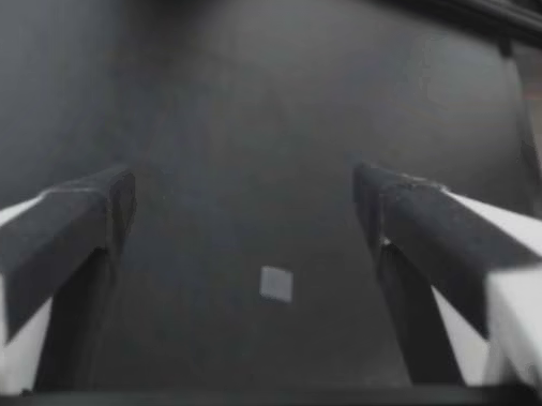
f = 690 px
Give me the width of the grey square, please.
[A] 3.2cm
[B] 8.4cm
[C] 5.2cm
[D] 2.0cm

D

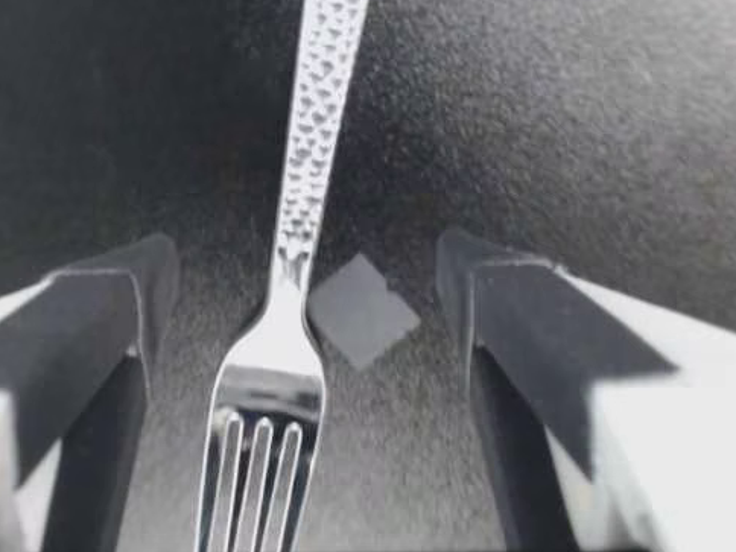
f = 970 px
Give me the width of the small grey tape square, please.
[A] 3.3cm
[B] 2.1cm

B

